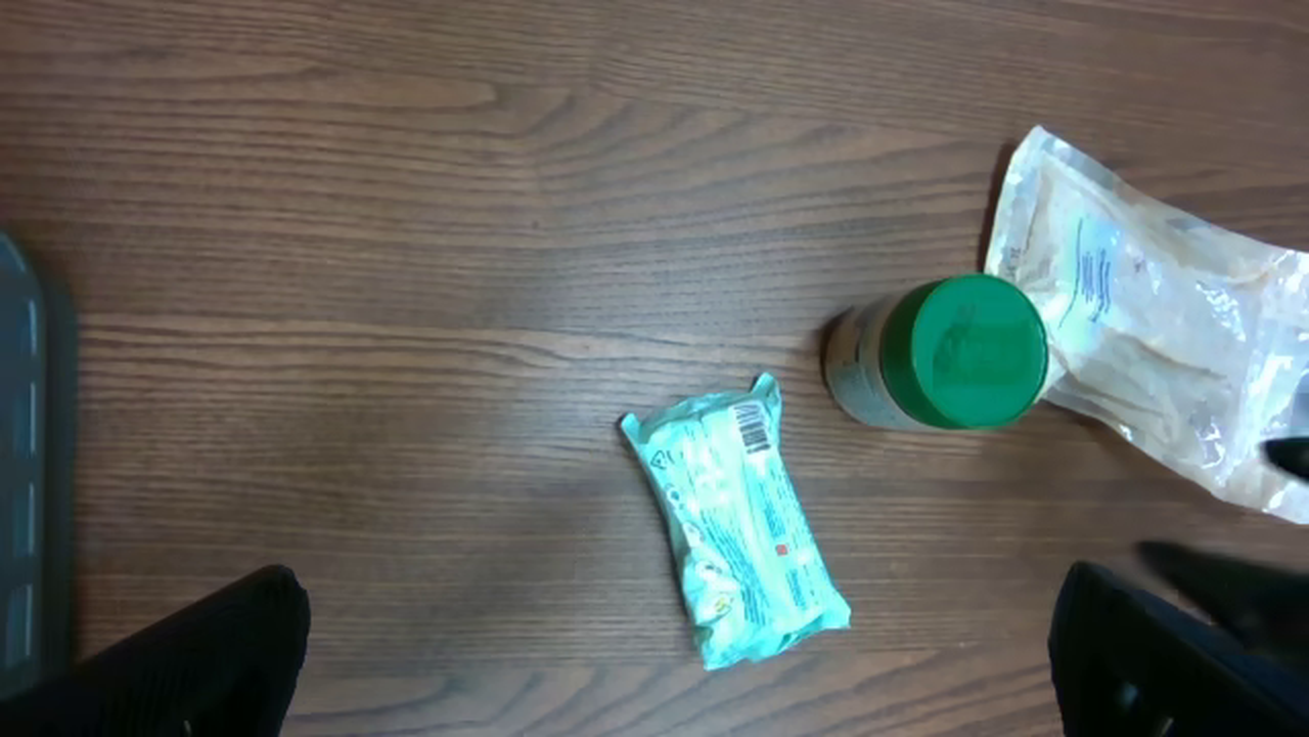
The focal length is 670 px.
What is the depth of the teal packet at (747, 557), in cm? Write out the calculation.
True size ≈ 12.5 cm
Edges: (696, 399), (778, 652)
Size in pixels = √((778 − 696)² + (652 − 399)²) = 266 px
Distance from the camera = focal length × true size ÷ size in pixels = 670 × 12.5 ÷ 266 = 31.5 cm
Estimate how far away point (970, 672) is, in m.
0.357
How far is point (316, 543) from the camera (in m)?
0.300
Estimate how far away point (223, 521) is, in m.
0.293
